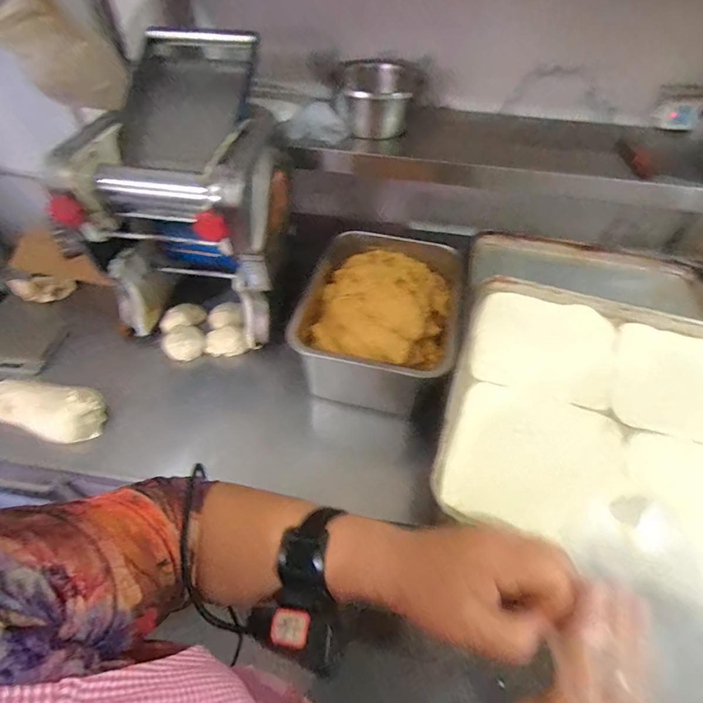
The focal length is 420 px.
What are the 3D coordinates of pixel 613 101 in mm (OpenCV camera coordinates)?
(577, -550, 931)

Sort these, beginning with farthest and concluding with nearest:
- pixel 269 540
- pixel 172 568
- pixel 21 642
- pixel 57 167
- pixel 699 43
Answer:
pixel 699 43 → pixel 57 167 → pixel 269 540 → pixel 172 568 → pixel 21 642

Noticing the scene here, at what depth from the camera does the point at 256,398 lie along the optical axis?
0.83 metres

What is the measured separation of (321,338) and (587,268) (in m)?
0.50

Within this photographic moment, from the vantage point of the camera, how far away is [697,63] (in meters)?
0.84

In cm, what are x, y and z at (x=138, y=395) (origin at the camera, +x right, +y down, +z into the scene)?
(-40.6, 8.3, 80.5)

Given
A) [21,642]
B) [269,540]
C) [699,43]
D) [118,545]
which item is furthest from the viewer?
[699,43]

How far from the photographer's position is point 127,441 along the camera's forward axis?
794 millimetres

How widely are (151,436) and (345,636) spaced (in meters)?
0.81

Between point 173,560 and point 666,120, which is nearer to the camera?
point 173,560

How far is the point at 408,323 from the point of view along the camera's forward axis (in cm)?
68.2

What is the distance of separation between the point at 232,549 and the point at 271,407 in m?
0.50

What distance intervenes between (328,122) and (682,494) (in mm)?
805

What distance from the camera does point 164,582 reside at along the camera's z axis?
0.953ft

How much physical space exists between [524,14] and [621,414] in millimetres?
795

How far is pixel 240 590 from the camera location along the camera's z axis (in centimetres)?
33.4

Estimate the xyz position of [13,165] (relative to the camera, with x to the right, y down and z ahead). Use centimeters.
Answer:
(-88.5, -48.8, 110.8)

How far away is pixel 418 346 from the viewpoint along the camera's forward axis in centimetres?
69.9

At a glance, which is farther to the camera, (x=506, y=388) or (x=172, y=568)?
(x=506, y=388)

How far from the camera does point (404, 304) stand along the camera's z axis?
69.0cm

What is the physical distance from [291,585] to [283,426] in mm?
539

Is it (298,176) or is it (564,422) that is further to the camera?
(298,176)

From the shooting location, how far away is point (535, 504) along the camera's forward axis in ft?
1.44
